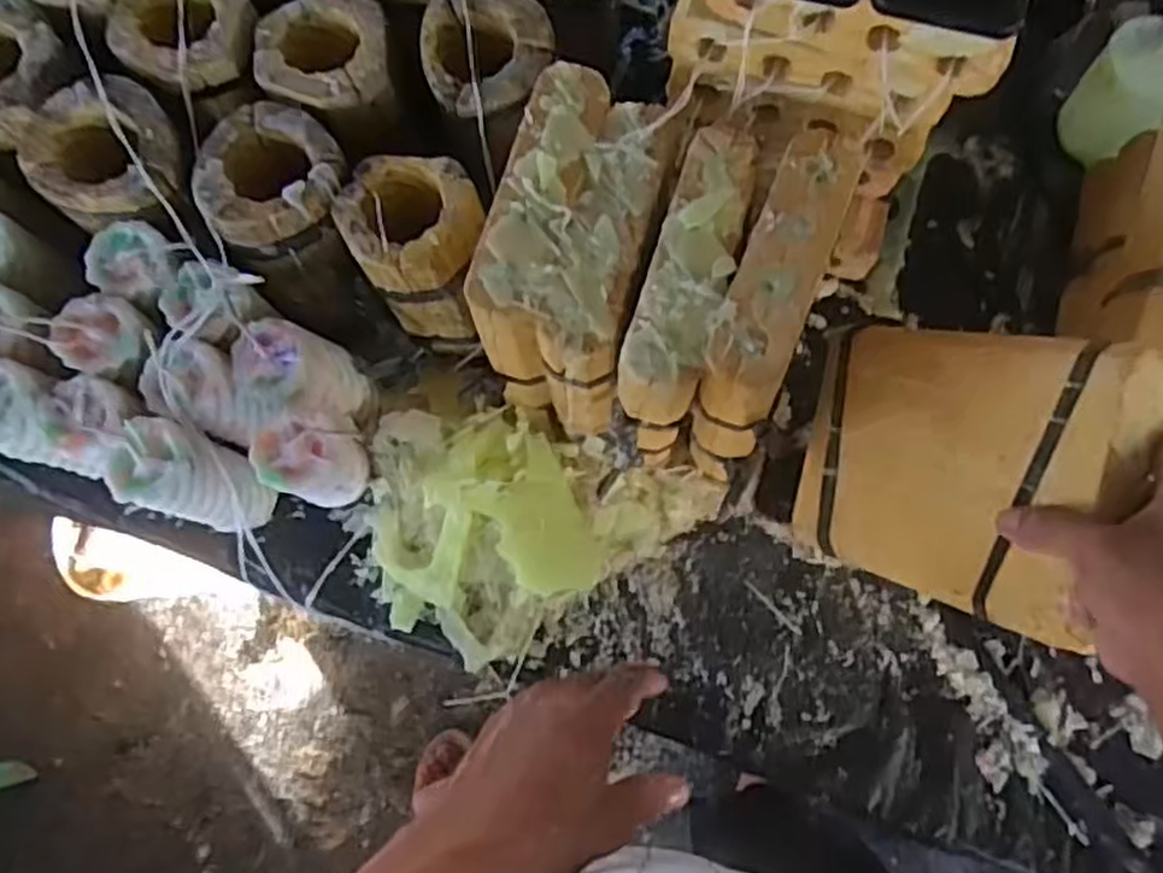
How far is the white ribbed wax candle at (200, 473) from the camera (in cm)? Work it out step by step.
Edge pixels: (108, 451), (277, 499)
Real span ≈ 11.9 cm
Apparent span = √((277 − 108)² + (499 − 451)²) = 176 px
Focal length ≈ 860 px
Distance from the camera = focal length × real span / apparent span = 860 × 11.9 / 176 = 58.1 cm
